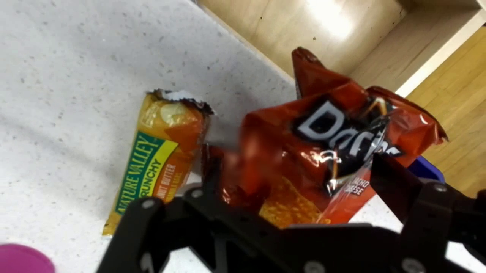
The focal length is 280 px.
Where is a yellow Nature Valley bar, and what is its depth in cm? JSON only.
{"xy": [172, 122], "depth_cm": 15.9}
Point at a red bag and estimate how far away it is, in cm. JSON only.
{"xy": [311, 138], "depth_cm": 13.6}
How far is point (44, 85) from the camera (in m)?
0.18
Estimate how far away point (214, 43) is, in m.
0.17
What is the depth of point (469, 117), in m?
1.11
